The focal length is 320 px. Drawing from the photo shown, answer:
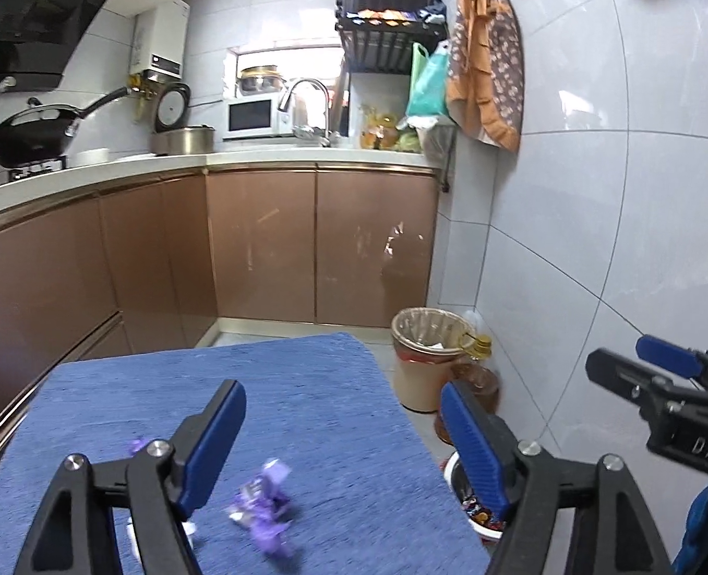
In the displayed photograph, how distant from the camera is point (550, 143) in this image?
58.2cm

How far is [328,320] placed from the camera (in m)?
1.359

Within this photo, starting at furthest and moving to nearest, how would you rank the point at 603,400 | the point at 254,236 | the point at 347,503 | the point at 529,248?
the point at 254,236, the point at 529,248, the point at 603,400, the point at 347,503

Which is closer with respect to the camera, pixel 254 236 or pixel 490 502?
pixel 490 502

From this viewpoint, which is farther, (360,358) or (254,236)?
(254,236)

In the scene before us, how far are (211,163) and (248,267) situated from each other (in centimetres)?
46.1

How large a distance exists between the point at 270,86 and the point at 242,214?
0.886 metres

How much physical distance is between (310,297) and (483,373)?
757 mm

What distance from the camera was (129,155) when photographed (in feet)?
4.036

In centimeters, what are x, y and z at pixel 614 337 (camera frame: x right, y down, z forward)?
(43.4, 7.9, 39.4)

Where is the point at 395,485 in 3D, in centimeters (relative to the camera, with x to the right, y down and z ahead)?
(4.5, 20.9, 29.0)

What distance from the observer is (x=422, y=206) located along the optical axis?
115.6 centimetres

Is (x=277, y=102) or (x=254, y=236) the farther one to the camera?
(x=277, y=102)

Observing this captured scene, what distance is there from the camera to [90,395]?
1.131 feet

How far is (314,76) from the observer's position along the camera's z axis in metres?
1.501

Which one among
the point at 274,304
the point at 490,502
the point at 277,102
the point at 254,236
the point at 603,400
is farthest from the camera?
the point at 277,102

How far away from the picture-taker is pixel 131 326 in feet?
2.414

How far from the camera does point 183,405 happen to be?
37.1 centimetres

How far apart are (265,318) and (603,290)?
125.3cm

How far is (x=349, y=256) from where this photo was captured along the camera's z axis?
1245mm

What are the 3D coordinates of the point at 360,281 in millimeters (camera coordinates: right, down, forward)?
(25, -24, 1284)

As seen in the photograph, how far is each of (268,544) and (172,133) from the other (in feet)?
4.767

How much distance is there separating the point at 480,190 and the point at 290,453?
3.070 ft
